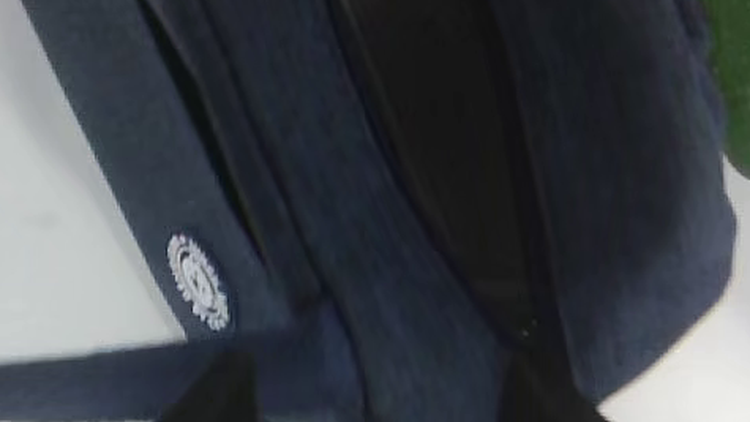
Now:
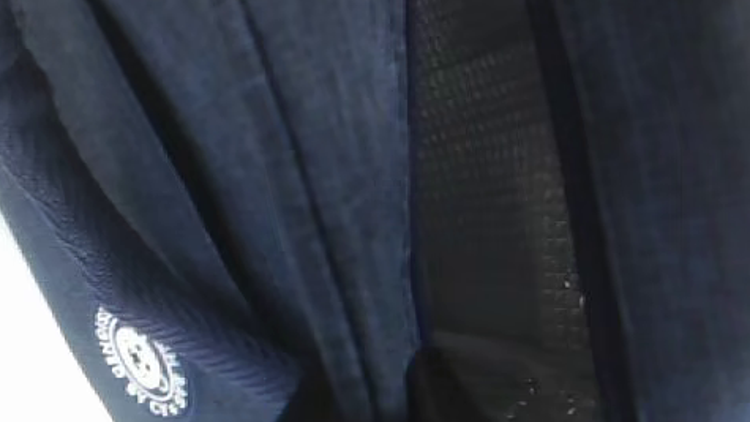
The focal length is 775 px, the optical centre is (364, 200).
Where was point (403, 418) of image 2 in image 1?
on the gripper
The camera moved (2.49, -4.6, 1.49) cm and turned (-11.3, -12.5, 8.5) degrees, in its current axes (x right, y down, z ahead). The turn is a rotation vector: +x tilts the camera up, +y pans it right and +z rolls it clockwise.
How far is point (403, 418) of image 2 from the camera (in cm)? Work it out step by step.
In image 1: it moves with the camera, so can't triangulate
Depth ≈ 9.7 cm
